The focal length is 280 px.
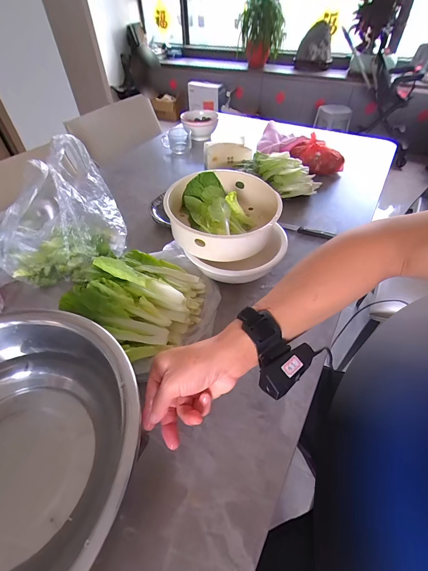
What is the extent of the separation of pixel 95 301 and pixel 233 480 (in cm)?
30.0

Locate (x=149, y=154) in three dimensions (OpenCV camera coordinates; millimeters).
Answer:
(-241, -493, 1043)

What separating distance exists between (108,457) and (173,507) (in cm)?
9.3

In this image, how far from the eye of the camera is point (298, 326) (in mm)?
336

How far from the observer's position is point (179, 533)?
0.965 ft

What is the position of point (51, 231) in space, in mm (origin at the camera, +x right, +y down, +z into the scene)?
(-298, -98, 508)

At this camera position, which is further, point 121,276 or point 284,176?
point 284,176

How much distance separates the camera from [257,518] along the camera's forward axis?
30.2 cm

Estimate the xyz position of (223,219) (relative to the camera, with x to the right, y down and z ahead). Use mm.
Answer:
(17, -119, 503)

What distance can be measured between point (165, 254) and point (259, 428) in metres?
0.344

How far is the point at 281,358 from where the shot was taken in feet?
1.026

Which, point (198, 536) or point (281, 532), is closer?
point (198, 536)

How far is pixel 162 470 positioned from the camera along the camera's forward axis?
333mm

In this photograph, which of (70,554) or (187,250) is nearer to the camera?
(70,554)

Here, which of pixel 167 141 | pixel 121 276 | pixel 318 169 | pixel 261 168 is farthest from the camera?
pixel 167 141

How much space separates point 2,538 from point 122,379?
19.6cm

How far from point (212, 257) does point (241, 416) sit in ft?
0.830

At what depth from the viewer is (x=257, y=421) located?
14.54 inches

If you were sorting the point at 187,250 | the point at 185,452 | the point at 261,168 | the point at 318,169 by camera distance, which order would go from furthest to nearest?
1. the point at 318,169
2. the point at 261,168
3. the point at 187,250
4. the point at 185,452

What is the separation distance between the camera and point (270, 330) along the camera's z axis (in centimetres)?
31.5

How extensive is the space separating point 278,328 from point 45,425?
1.068 feet

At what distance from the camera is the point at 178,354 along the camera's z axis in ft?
1.048

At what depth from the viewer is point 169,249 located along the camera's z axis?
22.54 inches
